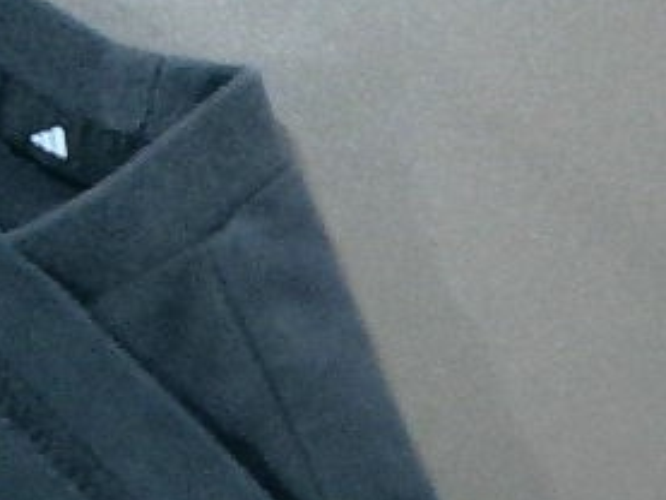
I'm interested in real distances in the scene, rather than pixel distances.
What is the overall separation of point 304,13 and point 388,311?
52 millimetres

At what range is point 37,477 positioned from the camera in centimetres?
16.5

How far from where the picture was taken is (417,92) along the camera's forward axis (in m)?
0.180

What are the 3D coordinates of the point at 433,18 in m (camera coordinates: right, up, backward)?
(0.017, 0.038, -0.182)

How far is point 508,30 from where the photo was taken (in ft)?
0.592

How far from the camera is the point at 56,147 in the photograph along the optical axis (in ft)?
0.585

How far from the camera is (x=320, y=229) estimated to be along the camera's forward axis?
0.581 ft

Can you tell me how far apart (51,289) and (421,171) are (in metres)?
0.061

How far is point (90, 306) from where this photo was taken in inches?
6.74

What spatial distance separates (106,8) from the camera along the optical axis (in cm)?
18.8

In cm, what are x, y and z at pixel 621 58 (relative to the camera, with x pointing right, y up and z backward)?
(4.7, 3.1, -17.8)

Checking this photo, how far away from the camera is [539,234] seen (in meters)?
0.175

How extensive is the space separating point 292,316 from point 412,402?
0.92 inches

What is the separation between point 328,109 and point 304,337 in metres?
0.038

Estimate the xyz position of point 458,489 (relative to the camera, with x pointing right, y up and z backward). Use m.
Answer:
(0.019, -0.037, -0.170)

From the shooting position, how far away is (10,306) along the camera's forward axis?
169 mm

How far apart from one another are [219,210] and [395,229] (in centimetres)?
2.8

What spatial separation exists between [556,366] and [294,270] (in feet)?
0.142
